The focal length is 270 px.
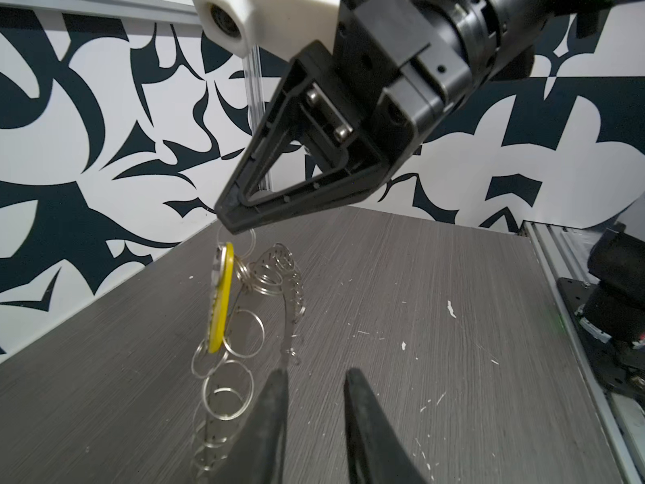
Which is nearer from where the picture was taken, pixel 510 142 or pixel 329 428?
pixel 329 428

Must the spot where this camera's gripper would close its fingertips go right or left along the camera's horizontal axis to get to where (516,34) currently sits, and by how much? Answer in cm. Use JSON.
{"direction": "right", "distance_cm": 10.4}

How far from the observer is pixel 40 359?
0.367 meters

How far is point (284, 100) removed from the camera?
0.126 m

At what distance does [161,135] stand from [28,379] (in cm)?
43.0

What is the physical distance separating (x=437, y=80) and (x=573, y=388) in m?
0.418

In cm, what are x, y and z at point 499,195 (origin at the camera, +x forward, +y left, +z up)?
(65.7, -42.1, 10.5)

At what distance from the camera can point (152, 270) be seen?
0.528 meters

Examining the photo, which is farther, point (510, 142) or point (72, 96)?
point (510, 142)

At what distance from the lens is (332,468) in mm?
275

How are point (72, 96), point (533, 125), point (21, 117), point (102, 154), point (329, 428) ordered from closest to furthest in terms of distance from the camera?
1. point (329, 428)
2. point (21, 117)
3. point (72, 96)
4. point (102, 154)
5. point (533, 125)

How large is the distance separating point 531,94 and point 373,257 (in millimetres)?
440

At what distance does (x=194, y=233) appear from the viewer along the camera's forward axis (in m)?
0.676

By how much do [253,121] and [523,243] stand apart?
749 millimetres

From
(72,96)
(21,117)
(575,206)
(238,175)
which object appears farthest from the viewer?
(575,206)

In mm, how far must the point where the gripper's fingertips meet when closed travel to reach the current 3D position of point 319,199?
73

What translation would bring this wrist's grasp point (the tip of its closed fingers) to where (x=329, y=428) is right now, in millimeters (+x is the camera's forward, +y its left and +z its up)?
(207, -11, -142)

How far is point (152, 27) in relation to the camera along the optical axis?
0.485 metres

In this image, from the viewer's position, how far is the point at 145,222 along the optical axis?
1.814ft

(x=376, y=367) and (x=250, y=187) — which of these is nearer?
(x=250, y=187)

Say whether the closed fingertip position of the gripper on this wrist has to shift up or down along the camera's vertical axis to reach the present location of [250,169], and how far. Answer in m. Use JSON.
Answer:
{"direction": "up", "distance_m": 0.081}

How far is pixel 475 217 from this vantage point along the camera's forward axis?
0.702 m

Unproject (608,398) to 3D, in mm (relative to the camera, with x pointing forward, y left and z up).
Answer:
(337, -337, -173)

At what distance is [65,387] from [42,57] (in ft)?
1.394

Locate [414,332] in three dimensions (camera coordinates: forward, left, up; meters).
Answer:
(0.406, -0.134, -0.122)

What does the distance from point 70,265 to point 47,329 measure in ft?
0.325

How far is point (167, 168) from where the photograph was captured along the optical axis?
57.6cm
